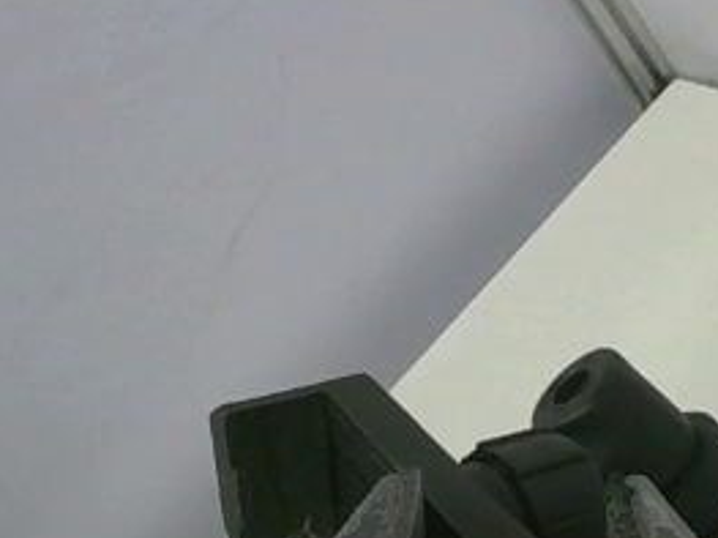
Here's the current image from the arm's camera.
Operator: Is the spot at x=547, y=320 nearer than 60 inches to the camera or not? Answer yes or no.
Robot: yes
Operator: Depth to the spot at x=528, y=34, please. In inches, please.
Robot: 35.0
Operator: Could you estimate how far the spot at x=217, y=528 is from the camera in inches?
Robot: 35.5
